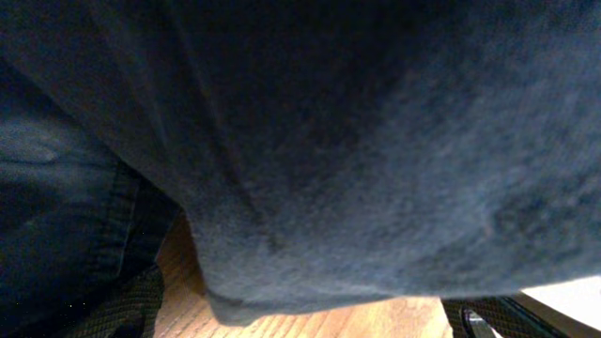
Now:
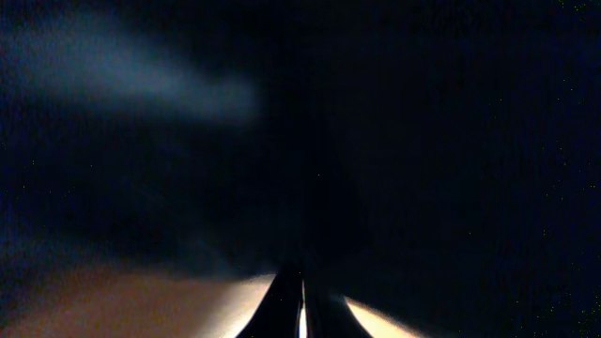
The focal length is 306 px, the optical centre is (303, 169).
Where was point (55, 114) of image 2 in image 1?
out of view
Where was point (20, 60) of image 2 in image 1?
out of view
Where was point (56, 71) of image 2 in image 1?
out of view
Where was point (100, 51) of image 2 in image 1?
out of view
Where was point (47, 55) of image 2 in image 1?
out of view
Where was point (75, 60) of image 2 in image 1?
out of view
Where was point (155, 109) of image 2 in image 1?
out of view
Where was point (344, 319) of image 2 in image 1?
on the gripper
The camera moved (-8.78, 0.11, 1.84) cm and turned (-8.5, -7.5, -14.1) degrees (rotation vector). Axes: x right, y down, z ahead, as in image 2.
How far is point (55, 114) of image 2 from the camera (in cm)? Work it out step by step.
In image 1: out of view, so can't triangulate
Depth by eye ≈ 9.0 cm
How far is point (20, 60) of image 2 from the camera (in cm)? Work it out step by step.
In image 1: out of view, so can't triangulate
Depth by eye ≈ 8.6 cm
